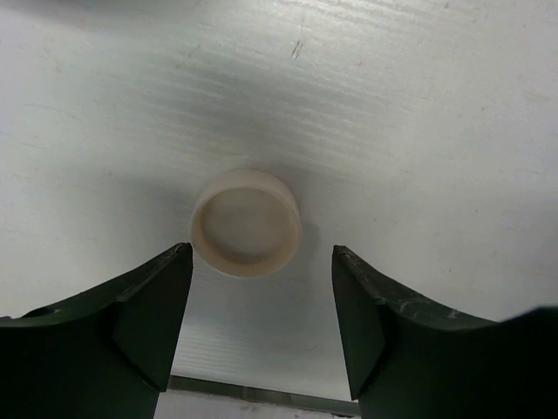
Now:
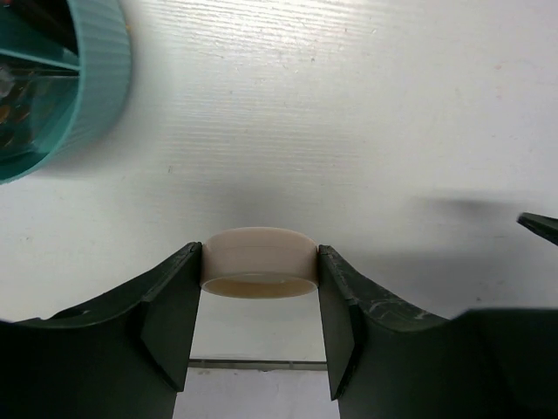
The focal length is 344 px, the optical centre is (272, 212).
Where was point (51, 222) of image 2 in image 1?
[34, 117]
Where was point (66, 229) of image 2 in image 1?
[62, 136]
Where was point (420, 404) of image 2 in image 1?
on the gripper
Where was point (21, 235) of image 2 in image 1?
out of view
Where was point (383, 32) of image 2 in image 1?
out of view
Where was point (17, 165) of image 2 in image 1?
out of view
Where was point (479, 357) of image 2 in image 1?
on the gripper
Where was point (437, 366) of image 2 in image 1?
on the gripper
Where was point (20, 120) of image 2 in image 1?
out of view
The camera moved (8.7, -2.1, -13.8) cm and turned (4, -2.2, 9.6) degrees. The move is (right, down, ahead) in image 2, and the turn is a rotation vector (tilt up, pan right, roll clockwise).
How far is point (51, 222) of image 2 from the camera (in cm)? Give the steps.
In image 1: (34, 117)
Lens distortion: small
Without the rotation = (34, 117) rotated by (-4, 2.2, -9.6) degrees = (46, 182)
Parallax in y = 182 - 222 = -40 px
Pixels from centre = 182 - 212 = -30 px
Depth = (focal length * move down - pixels from centre * move ahead) / parallax = (344 * (-2.1) - (-30) * (-13.8)) / (-40) = (-722.4 - 414) / (-40) = -1136.4 / (-40) = 28.4 cm
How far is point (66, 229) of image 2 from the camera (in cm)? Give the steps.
In image 1: (62, 136)
Lens distortion: small
Without the rotation = (62, 136) rotated by (-4, 2.2, -9.6) degrees = (74, 196)
Parallax in y = 196 - 229 = -33 px
Pixels from centre = 196 - 212 = -16 px
Depth = (focal length * move down - pixels from centre * move ahead) / parallax = (344 * (-2.1) - (-16) * (-13.8)) / (-33) = (-722.4 - 220.8) / (-33) = -943.2 / (-33) = 28.6 cm
